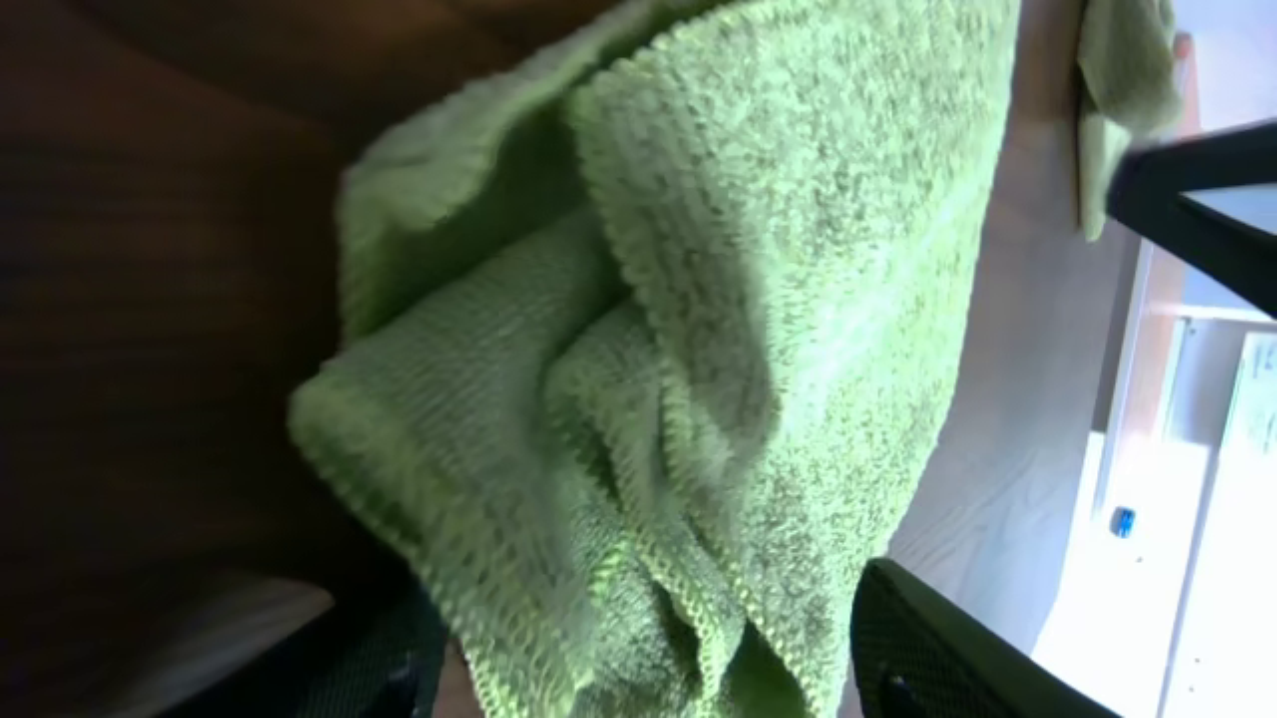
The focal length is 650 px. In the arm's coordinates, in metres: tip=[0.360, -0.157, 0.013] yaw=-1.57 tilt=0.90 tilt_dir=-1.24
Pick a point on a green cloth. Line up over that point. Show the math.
Green cloth: pixel (619, 417)
Spot straight below the gripper: (636, 589)
Offset right in the picture ≈ -0.010 m
Offset up in the picture ≈ 0.029 m
Picture right, in the arm's axes = (cos(yaw), sin(yaw)) = (cos(-1.57), sin(-1.57)) = (0.001, -1.000)
Picture up, in the arm's axes = (-sin(yaw), cos(yaw)) = (1.000, 0.001)
Move = offset right × picture right + offset up × picture up = -0.010 × (0.001, -1.000) + 0.029 × (1.000, 0.001) = (0.029, 0.010) m
Goal = tip + move = (0.360, -0.157) + (0.029, 0.010) = (0.389, -0.147) m
Distance to move = √(0.029² + 0.010²) = 0.031 m
Lined up before moving (within 0.02 m)? 0.031 ≥ 0.02, so no
